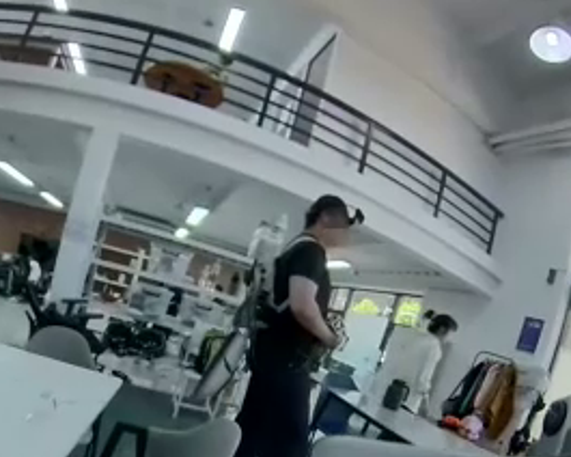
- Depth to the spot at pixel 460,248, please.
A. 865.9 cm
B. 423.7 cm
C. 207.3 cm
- B
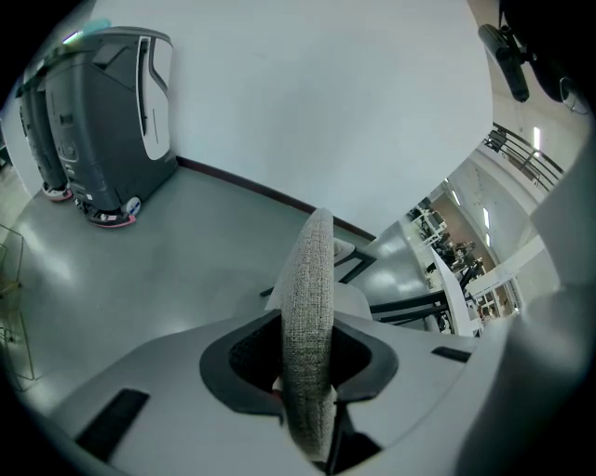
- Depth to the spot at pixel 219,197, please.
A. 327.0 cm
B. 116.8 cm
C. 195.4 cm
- B
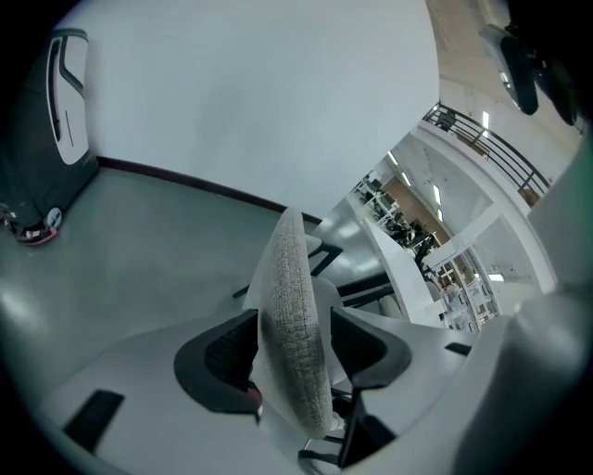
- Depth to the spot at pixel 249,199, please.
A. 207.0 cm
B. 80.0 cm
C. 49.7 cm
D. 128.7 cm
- D
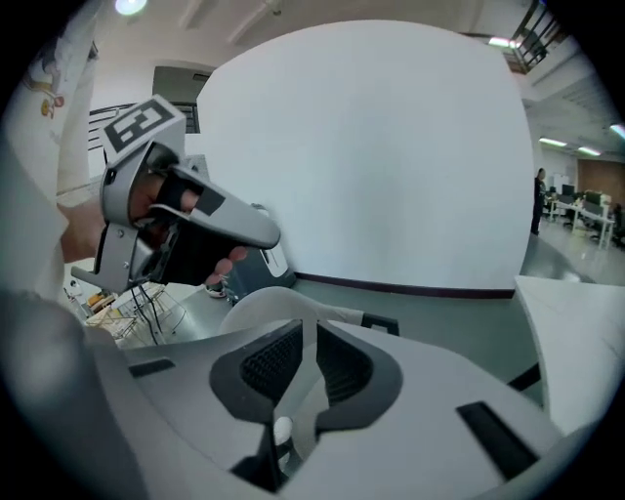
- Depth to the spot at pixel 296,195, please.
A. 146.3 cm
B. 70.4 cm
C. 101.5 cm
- A
